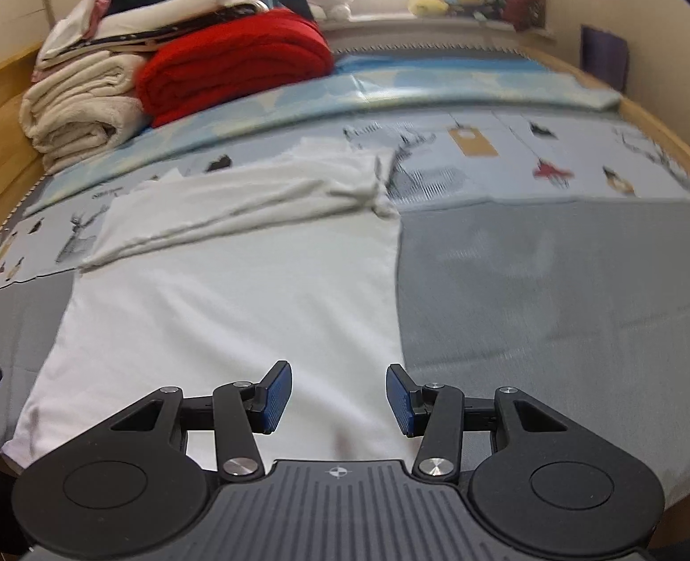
### Which sits in front relative to the camera, point <477, 333> or point <357, 213>?
point <477, 333>

### Estimate the camera's range to point <583, 166>.
approximately 16.6 in

### Quick one: depth of point <401, 264>?
approximately 12.9 in

### Would point <388, 88> be farther from the viewpoint than point <462, 231>? (Y/N)
Y

